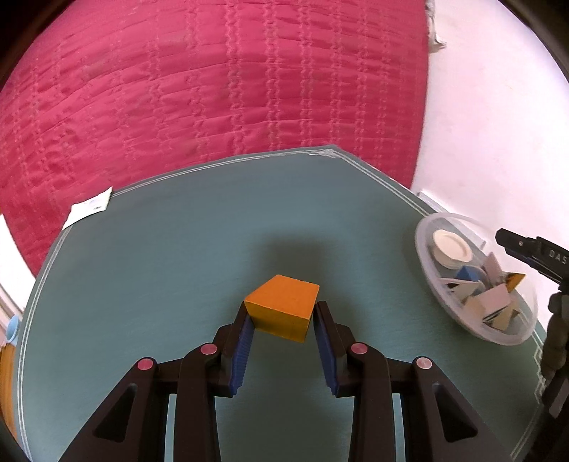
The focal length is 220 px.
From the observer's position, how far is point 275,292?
11.0 centimetres

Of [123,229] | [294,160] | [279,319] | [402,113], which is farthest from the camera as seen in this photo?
[402,113]

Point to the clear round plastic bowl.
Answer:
(427, 235)

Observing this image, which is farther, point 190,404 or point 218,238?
point 218,238

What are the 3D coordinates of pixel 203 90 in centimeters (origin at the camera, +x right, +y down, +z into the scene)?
(-20.1, -35.6, 44.3)

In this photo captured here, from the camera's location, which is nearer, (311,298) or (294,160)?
(311,298)

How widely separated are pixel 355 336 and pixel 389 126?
786mm

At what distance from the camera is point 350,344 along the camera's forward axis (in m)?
0.080

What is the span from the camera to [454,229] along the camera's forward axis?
280 mm

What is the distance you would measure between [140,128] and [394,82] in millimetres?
815

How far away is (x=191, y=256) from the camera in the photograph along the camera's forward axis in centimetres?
25.5

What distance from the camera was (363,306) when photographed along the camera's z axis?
196mm

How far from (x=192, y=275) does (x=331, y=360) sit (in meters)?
0.200

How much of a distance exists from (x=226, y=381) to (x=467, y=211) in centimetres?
99.1

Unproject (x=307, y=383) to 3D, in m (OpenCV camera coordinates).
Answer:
(0.018, 0.117, 0.140)

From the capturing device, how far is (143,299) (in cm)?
20.1

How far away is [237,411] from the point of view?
0.120 meters

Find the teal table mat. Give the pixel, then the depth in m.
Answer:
(142,270), 0.235 m

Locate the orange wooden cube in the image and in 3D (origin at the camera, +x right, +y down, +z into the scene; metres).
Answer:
[281, 306], at (-0.001, 0.033, 0.094)

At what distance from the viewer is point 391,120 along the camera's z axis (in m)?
0.679
